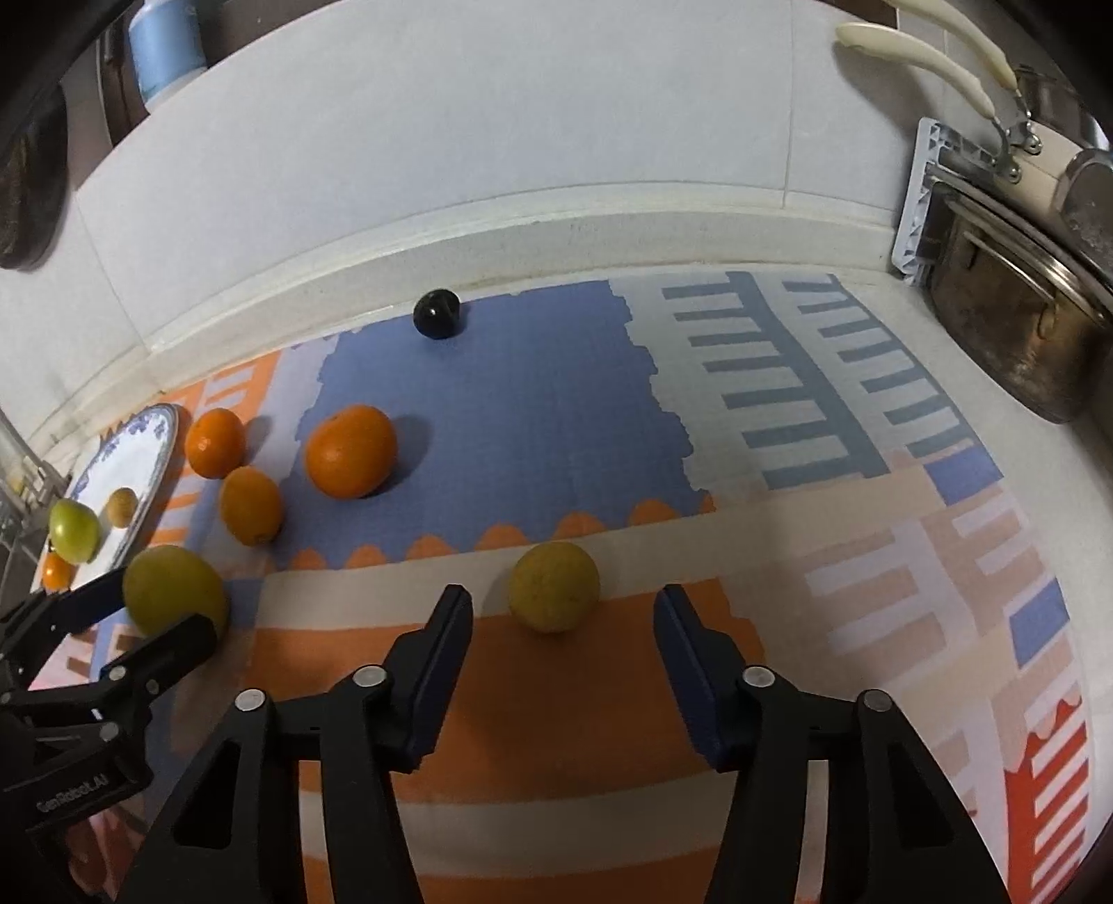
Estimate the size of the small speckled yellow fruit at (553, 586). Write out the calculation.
Actual span ≈ 2.8 cm
Edge pixels: (524, 623), (583, 550)
Apparent span = sqrt((583 - 524)^2 + (623 - 550)^2) = 94 px
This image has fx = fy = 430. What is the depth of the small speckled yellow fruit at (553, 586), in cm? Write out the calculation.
Depth = focal length * actual span / apparent span = 430 * 2.8 / 94 = 12.8 cm
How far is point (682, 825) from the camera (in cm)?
8.7
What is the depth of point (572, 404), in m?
0.193
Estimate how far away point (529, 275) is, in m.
0.278
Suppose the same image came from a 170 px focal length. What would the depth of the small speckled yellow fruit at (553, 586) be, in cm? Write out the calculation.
Depth = focal length * actual span / apparent span = 170 * 2.8 / 94 = 5.1 cm
